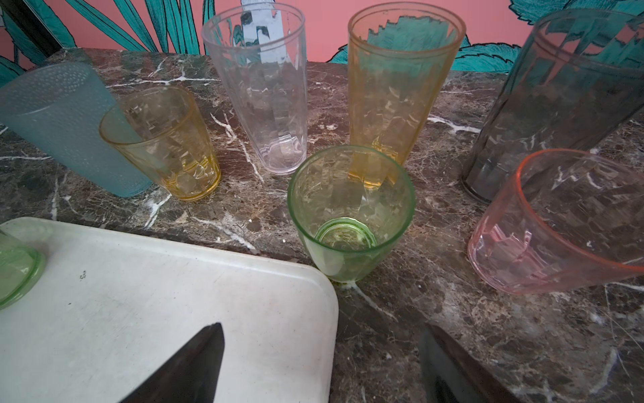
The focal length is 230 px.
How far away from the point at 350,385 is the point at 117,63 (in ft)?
2.17

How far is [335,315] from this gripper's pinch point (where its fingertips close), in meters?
0.09

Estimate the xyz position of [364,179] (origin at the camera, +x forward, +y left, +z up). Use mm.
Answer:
(189, -38, 22)

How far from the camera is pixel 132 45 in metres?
0.50

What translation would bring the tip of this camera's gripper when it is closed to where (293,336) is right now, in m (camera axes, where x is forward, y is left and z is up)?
(0.092, 0.020, -0.048)

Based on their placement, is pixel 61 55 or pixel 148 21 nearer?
pixel 148 21

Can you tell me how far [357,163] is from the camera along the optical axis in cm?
18.0

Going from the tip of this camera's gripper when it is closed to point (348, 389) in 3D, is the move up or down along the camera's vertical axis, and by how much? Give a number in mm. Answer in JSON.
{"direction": "down", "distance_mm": 76}

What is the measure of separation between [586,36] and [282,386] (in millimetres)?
335

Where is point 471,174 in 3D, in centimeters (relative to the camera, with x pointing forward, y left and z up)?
(23.7, -16.0, 3.3)

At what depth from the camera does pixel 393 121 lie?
18.8cm

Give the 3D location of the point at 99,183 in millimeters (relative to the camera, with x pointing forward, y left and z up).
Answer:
(251, 244, 26)

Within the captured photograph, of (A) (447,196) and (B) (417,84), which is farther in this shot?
(A) (447,196)

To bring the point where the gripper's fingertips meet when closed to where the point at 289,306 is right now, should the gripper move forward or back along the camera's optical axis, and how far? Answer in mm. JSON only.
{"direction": "forward", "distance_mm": 104}

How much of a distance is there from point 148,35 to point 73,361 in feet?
1.84

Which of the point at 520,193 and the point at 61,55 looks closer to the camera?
the point at 520,193

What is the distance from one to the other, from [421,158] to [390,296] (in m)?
0.17

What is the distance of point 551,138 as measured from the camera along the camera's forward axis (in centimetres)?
16.7

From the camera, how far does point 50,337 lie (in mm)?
195

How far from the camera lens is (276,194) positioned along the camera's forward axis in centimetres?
26.8

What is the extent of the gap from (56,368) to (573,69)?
420mm

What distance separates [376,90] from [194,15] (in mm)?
457

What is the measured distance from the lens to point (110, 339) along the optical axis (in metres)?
0.19

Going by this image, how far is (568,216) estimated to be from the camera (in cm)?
18.0

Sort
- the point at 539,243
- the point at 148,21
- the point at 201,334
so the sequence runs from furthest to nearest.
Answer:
1. the point at 148,21
2. the point at 539,243
3. the point at 201,334

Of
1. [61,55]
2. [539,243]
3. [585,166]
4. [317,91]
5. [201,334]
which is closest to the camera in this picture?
[201,334]

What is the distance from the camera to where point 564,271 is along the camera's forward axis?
13.7 centimetres
